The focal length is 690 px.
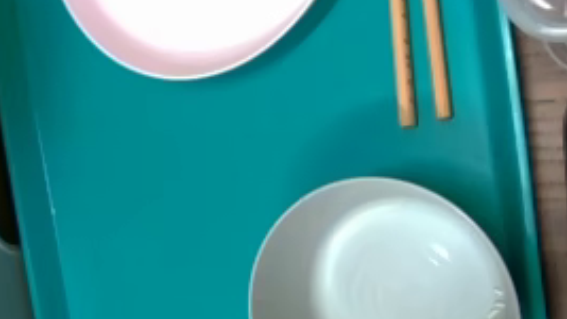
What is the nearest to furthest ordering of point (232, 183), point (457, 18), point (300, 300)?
point (457, 18) → point (300, 300) → point (232, 183)

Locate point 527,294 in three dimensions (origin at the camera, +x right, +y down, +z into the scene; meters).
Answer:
(0.105, 0.058, 0.290)

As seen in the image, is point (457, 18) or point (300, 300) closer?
point (457, 18)

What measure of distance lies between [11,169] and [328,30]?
21.8 cm

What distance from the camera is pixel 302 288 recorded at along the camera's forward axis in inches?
12.93

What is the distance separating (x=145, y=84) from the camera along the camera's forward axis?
15.42 inches

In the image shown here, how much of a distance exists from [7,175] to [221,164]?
0.15 m

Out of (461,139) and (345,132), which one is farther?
(345,132)

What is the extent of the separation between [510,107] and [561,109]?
0.072 feet

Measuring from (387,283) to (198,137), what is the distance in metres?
0.13

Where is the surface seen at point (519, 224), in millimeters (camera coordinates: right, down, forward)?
(103, 28, 297)

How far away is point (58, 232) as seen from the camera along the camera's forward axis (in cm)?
43.0

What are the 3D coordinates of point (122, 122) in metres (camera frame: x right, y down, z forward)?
(-0.093, -0.021, 0.401)

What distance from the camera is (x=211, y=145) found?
37.3 cm

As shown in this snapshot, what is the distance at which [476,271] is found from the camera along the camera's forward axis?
0.30 meters

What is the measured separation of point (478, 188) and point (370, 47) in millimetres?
82

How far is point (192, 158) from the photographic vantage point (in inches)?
14.92

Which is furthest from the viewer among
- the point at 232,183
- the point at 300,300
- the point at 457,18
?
the point at 232,183

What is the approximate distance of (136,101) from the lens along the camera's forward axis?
39.6 centimetres

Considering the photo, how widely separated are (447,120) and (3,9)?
28.3cm

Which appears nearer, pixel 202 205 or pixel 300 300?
pixel 300 300

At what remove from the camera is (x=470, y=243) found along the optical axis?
30.4 cm

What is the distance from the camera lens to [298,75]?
0.35 m
